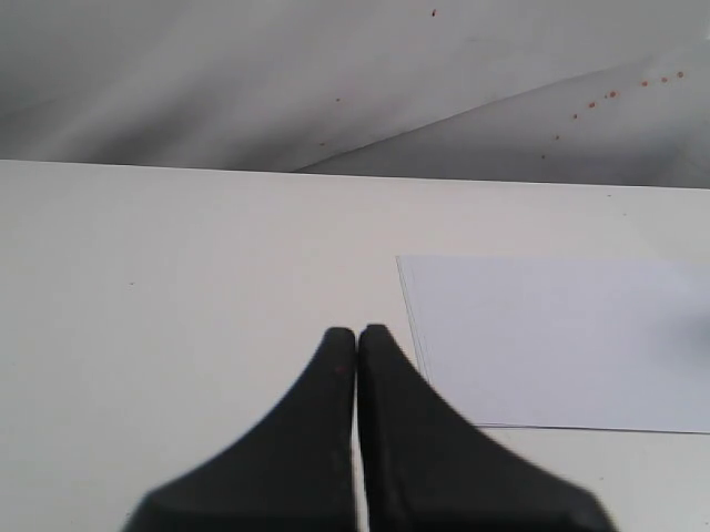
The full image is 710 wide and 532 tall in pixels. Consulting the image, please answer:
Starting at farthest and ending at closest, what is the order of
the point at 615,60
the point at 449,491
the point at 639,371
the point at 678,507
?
1. the point at 615,60
2. the point at 639,371
3. the point at 678,507
4. the point at 449,491

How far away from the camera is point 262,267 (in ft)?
1.667

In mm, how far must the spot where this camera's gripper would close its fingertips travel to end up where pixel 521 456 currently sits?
273

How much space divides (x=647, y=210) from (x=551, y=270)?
0.736 feet

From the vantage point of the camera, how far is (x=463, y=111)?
0.785m

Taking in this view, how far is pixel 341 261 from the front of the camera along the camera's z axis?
526 mm

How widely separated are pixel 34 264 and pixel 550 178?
0.705 metres

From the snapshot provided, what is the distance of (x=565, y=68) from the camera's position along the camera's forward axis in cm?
76.1

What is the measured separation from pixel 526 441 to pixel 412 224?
0.946ft

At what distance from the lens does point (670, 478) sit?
0.340m

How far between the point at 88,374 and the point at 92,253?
163 millimetres

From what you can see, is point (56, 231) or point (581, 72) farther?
point (581, 72)

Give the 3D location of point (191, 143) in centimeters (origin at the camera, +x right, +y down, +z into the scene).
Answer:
(-23.2, -14.0, 78.2)

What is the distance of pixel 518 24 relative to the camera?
0.723 meters

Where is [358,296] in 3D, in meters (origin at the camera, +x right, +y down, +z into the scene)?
(0.005, 0.048, 0.479)

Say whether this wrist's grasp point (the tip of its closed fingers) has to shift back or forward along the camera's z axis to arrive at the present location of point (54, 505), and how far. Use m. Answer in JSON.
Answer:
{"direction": "forward", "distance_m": 0.179}

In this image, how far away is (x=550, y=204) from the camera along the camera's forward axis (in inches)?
26.35

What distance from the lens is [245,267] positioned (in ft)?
1.661

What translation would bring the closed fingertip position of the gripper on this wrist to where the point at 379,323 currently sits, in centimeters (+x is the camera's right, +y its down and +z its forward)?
(2.0, 3.5, 33.0)

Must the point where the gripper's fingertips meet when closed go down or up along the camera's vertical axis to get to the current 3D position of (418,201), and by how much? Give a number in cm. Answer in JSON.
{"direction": "up", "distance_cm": 8.1}

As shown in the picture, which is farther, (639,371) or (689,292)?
(689,292)

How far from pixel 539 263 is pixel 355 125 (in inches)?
13.90

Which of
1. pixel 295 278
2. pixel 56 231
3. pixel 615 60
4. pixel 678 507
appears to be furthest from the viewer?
pixel 615 60

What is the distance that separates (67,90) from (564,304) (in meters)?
0.664

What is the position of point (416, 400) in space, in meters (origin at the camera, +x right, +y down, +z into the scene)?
(0.010, 0.024, 0.084)

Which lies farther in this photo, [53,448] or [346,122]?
[346,122]

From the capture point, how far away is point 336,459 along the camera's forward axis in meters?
0.066
